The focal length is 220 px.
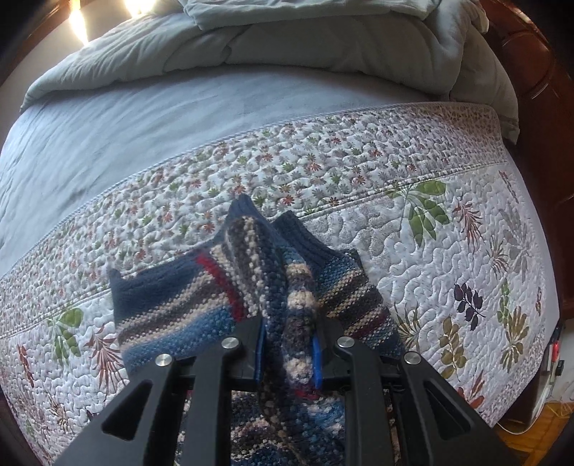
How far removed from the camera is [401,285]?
24.0 centimetres

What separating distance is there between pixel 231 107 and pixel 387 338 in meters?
0.390

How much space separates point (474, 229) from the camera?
10.60 inches

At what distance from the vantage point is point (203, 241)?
0.245 meters

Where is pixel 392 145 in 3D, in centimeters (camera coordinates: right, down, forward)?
(16.1, -15.0, 28.5)

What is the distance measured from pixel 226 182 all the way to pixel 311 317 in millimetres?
221

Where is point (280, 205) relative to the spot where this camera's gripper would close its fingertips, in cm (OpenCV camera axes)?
(-0.8, -8.0, 12.6)

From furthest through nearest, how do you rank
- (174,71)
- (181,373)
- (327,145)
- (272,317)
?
(174,71) > (327,145) > (272,317) > (181,373)

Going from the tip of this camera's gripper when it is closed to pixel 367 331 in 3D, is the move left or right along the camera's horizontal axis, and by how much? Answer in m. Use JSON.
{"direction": "right", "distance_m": 0.081}

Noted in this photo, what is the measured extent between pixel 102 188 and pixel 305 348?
1.252 feet

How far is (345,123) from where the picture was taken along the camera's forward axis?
292 mm

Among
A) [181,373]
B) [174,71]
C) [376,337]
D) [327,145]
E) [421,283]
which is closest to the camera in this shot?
[181,373]

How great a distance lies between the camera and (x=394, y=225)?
25.7 centimetres

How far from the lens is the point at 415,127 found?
0.300 metres

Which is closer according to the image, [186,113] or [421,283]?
[421,283]

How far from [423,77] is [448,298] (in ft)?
1.384

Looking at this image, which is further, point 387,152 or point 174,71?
point 174,71

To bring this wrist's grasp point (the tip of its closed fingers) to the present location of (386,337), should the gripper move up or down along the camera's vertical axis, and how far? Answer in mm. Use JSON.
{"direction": "down", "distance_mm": 62}

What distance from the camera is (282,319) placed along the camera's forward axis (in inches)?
3.59

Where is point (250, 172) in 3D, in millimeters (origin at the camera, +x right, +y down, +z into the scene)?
(-45, -90, 265)

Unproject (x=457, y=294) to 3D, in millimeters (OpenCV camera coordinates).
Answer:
(247, 74, 240)

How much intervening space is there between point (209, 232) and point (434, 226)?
301 mm

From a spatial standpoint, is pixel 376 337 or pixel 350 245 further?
pixel 350 245

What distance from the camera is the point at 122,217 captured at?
24.7 cm

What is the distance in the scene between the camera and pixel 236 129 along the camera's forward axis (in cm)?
28.7

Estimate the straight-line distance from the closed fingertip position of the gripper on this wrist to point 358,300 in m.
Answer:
0.106

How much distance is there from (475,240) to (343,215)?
246 millimetres
